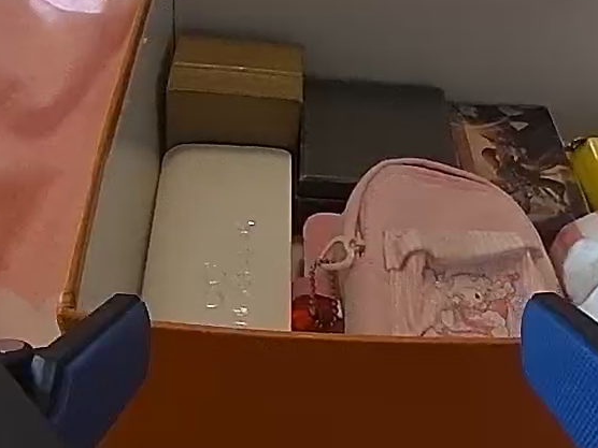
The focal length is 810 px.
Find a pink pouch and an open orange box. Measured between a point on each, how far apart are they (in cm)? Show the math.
Pink pouch: pixel (441, 260), depth ≈ 27.4 cm
Open orange box: pixel (290, 432), depth ≈ 21.2 cm
Difference across the image ≈ 6.2 cm
Depth difference = 27.4 - 21.2 = 6.2 cm
Total distance = sqrt(difference across the image^2 + depth difference^2) = sqrt(6.2^2 + 6.2^2) = 8.8 cm
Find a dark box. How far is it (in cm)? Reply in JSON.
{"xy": [371, 136], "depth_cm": 36.6}
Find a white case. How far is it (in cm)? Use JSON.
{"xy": [215, 239], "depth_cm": 31.5}
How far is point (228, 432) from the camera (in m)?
0.212
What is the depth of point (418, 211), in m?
0.293
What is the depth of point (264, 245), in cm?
31.5
